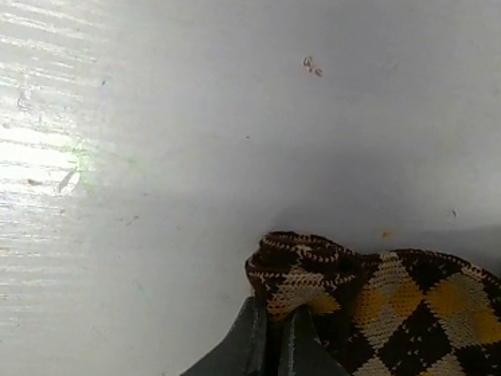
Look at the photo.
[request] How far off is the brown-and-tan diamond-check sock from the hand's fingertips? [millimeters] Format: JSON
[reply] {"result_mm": 56}
